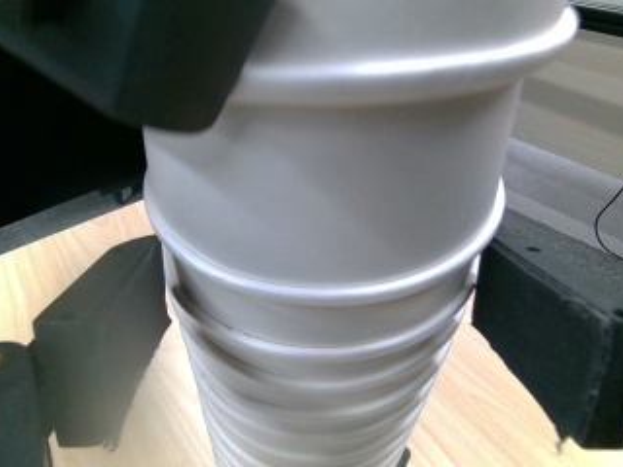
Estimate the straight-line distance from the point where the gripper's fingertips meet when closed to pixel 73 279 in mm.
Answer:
406

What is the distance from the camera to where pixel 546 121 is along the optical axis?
4.484 ft

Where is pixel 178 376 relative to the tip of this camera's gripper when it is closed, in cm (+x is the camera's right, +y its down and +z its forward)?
(-11.3, 11.2, 23.5)

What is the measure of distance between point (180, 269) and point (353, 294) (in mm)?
32

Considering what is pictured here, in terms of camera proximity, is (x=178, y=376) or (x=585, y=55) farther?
(x=585, y=55)

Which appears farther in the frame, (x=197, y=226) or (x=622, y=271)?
(x=622, y=271)

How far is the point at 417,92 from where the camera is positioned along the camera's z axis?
4.9 cm

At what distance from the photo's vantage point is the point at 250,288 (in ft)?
0.21

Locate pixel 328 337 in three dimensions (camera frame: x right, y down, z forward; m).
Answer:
(0.003, 0.018, 0.072)

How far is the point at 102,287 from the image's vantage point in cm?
7.2

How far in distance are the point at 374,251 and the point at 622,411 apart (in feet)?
0.17

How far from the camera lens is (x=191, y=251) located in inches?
2.67

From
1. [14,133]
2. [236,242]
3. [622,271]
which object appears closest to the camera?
[236,242]

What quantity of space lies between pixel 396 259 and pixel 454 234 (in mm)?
11

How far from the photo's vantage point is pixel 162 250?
3.45 inches

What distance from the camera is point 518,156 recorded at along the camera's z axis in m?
1.50

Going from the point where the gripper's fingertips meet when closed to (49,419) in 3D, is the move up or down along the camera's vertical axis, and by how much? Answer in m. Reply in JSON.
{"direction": "down", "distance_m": 0.022}

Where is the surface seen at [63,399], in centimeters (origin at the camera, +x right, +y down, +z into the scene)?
(-4.0, 2.7, 6.5)

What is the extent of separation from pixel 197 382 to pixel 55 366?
4.8 cm

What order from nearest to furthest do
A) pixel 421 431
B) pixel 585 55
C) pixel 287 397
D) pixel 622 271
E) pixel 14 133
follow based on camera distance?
pixel 287 397 → pixel 421 431 → pixel 14 133 → pixel 585 55 → pixel 622 271

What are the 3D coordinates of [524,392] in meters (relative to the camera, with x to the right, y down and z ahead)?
(0.169, 0.127, 0.348)

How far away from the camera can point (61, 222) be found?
39.69 inches

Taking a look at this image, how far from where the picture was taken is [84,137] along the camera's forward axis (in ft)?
2.81

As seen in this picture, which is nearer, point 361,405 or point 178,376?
point 361,405

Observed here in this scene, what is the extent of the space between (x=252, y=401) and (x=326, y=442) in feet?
0.07

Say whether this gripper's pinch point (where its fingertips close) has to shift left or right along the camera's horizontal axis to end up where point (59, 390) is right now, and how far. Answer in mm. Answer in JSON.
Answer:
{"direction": "left", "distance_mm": 41}

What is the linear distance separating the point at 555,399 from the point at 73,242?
505 mm
